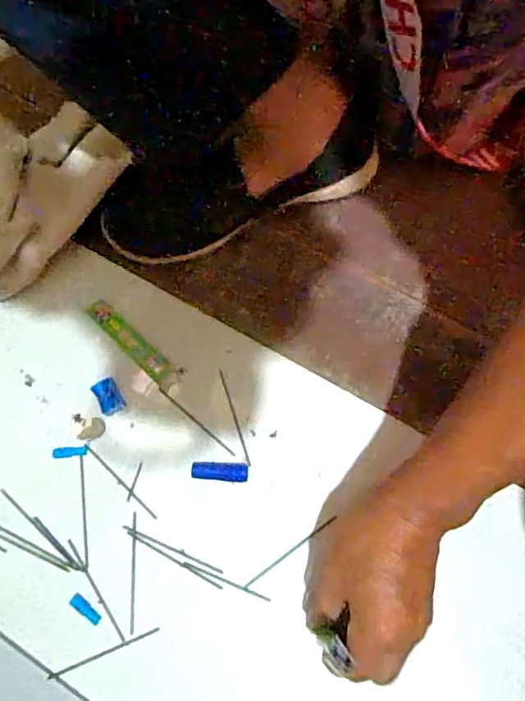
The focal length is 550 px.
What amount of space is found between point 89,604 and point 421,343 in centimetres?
35.3

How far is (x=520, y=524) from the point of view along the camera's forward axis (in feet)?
1.434

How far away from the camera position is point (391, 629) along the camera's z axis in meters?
0.334

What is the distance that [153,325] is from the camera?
500mm

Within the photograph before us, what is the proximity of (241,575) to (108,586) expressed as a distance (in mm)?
106

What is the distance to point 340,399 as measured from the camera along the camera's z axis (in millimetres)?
484

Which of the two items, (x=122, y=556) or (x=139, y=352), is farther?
(x=139, y=352)

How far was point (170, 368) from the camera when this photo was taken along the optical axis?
494mm

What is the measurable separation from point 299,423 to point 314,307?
111 millimetres

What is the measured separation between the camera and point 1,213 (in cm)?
49.9

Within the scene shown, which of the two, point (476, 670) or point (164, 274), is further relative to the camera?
point (164, 274)

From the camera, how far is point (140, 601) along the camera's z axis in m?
0.435

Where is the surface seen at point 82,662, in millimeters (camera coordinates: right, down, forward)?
(-138, 239, 423)

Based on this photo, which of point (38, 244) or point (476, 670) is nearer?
point (476, 670)

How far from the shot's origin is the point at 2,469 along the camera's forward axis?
47.4 centimetres

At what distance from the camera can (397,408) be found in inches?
18.88

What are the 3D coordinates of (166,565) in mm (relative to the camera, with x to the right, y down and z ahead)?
(-77, 173, 443)

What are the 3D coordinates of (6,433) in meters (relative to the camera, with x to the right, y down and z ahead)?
(-0.225, 0.073, 0.486)

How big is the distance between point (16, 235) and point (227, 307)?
0.201m

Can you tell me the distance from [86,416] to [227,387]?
0.413ft

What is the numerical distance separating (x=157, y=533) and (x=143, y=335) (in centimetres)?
17.0
